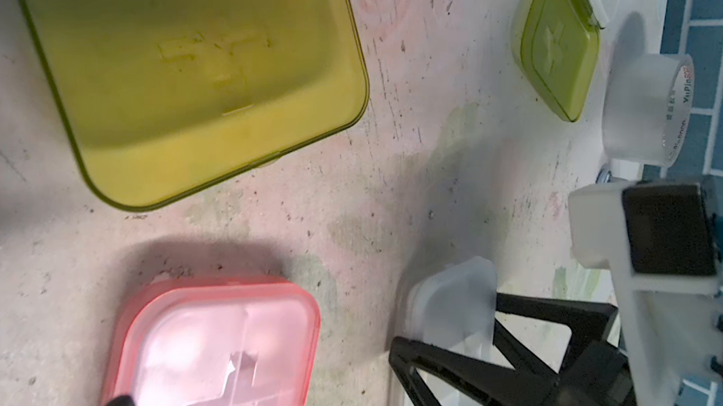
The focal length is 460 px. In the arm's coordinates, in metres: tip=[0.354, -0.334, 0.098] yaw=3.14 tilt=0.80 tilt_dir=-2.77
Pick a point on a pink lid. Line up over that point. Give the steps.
Pink lid: pixel (213, 389)
Where the gripper would land: (192, 277)
Offset right in the picture ~ 0.001 m
Offset up in the picture ~ -0.034 m
Picture right, in the arm's axes = (cos(yaw), sin(yaw)) = (cos(3.14), sin(3.14)) = (-1.000, 0.002)
Picture up, in the arm's axes = (-sin(yaw), cos(yaw)) = (-0.002, -1.000)
Move = offset right * picture right + offset up * picture up = 0.001 * (-1.000, 0.002) + (-0.034) * (-0.002, -1.000) = (-0.001, 0.034) m
Target = tip + move = (0.354, -0.334) + (-0.001, 0.034) = (0.353, -0.300) m
Distance to move = sqrt((-0.001)**2 + 0.034**2) = 0.034 m
Lined up to begin with (within 0.02 m)? 0.034 >= 0.02, so no
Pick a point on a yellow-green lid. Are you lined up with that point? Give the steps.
Yellow-green lid: pixel (188, 57)
Where the gripper would land: (192, 277)
Offset right in the picture ~ 0.007 m
Offset up in the picture ~ 0.064 m
Picture right, in the arm's axes = (cos(yaw), sin(yaw)) = (cos(3.14), sin(3.14)) = (-1.000, 0.002)
Picture up, in the arm's axes = (-sin(yaw), cos(yaw)) = (-0.002, -1.000)
Move = offset right * picture right + offset up * picture up = 0.007 * (-1.000, 0.002) + 0.064 * (-0.002, -1.000) = (-0.007, -0.064) m
Target = tip + move = (0.354, -0.334) + (-0.007, -0.064) = (0.347, -0.398) m
Distance to move = sqrt((-0.007)**2 + (-0.064)**2) = 0.064 m
Lined up (within 0.02 m)? 0.064 >= 0.02, so no
